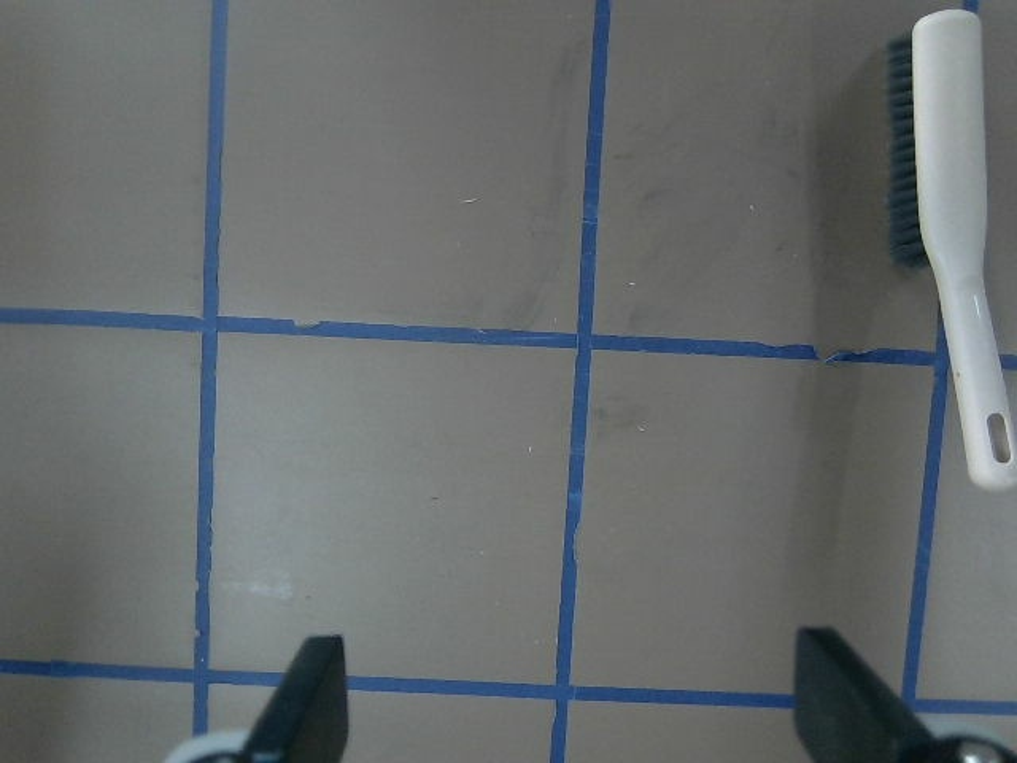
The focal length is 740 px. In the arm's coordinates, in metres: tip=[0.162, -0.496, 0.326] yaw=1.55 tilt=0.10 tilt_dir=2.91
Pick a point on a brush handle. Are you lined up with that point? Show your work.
Brush handle: at (987, 422)
Where the gripper would land: (525, 466)
Error right in the picture ≈ 0.253 m
Error up in the picture ≈ 0.027 m
Picture right, in the arm's axes = (cos(yaw), sin(yaw)) = (cos(1.55), sin(1.55)) = (0.021, 1.000)
Picture up, in the arm's axes = (-sin(yaw), cos(yaw)) = (-1.000, 0.021)
Move = error right × picture right + error up × picture up = 0.253 × (0.021, 1.000) + 0.027 × (-1.000, 0.021) = (-0.022, 0.254) m
New position = tip + move = (0.162, -0.496) + (-0.022, 0.254) = (0.140, -0.242) m
Length of the move = √((-0.022)² + 0.254²) = 0.255 m
Lined up (within 0.02 m)? 0.255 ≥ 0.02, so no
